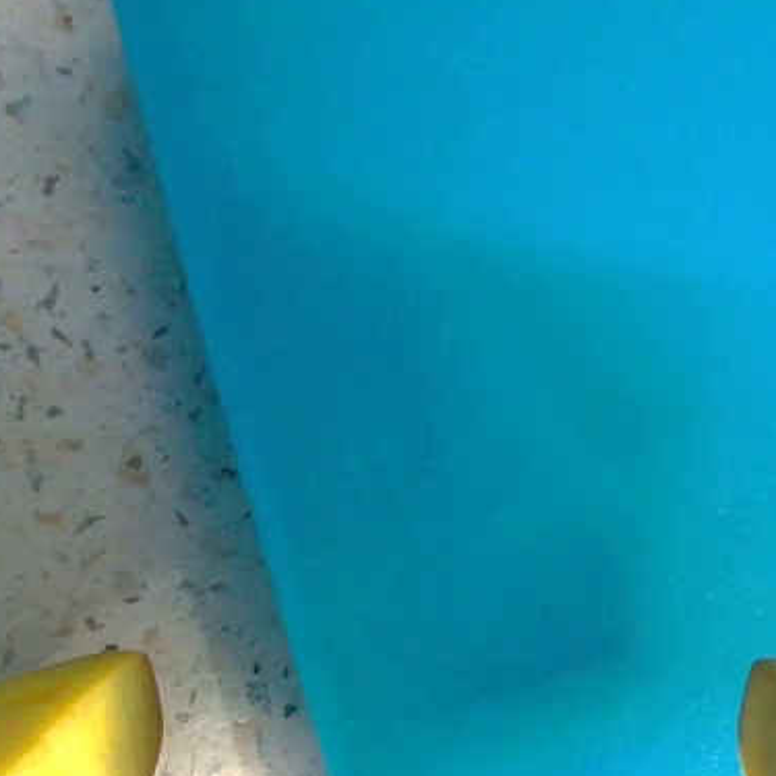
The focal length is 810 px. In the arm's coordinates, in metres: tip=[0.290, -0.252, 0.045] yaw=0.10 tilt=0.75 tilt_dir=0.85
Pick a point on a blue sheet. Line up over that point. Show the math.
Blue sheet: at (534, 189)
Spot straight below the gripper: (401, 676)
Offset right in the image ≈ 0.011 m
Offset up in the image ≈ 0.061 m
Image right, in the arm's axes = (cos(yaw), sin(yaw)) = (cos(0.10), sin(0.10)) = (0.995, 0.100)
Image up, in the arm's axes = (-sin(yaw), cos(yaw)) = (-0.100, 0.995)
Move = offset right × image right + offset up × image up = 0.011 × (0.995, 0.100) + 0.061 × (-0.100, 0.995) = (0.005, 0.062) m
Goal = tip + move = (0.290, -0.252) + (0.005, 0.062) = (0.295, -0.190) m
Distance to move = √(0.005² + 0.062²) = 0.062 m
Lined up before moving (within 0.02 m)? 0.062 ≥ 0.02, so no
